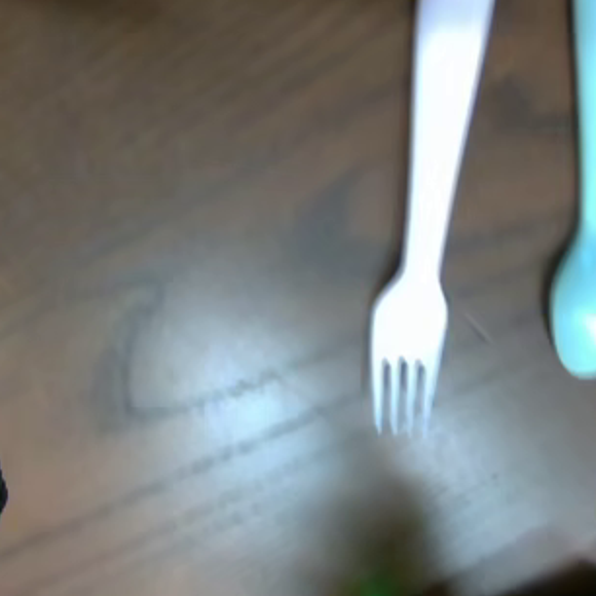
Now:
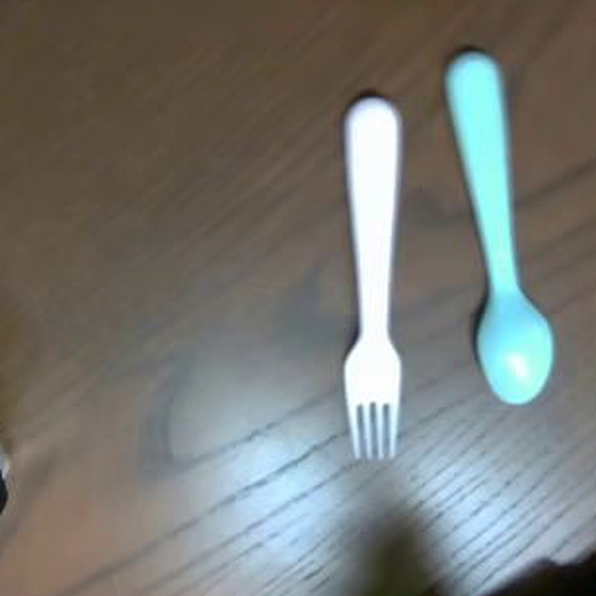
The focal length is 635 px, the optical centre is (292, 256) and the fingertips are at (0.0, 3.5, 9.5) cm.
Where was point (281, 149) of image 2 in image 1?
out of view
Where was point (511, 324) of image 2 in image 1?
out of view
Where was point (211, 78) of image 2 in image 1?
out of view
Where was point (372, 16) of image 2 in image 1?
out of view
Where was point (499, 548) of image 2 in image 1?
[531, 544]
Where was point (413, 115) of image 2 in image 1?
out of view
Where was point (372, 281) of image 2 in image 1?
[428, 200]
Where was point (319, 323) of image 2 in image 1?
[347, 250]
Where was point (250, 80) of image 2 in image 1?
out of view
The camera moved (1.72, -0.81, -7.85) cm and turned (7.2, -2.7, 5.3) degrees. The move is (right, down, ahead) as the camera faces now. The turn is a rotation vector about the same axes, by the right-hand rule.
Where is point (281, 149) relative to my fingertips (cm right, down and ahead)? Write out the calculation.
In image 1: out of view, so can't triangulate
Estimated depth ≈ 27.8 cm
Right of the camera = (x - centre x) * depth / focal length = (281 - 292) * 27.8 / 635 = -0.5 cm
Down from the camera = (y - centre y) * depth / focal length = (149 - 256) * 27.8 / 635 = -4.7 cm
From the fingertips = (right, down, depth) - fingertips = (-0.5, -4.7, 27.8) - (0.0, 3.5, 9.5) = (-0.5, -8.2, 18.3) cm
Between the fingers? no
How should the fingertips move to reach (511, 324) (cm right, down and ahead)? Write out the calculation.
In image 1: out of view, so can't triangulate
Estimated depth ≈ 28.1 cm
Right of the camera = (x - centre x) * depth / focal length = (511 - 292) * 28.1 / 635 = 9.7 cm
Down from the camera = (y - centre y) * depth / focal length = (324 - 256) * 28.1 / 635 = 3.0 cm
From the fingertips = (right, down, depth) - fingertips = (9.7, 3.0, 28.1) - (0.0, 3.5, 9.5) = (9.7, -0.5, 18.6) cm
Between the fingers? no
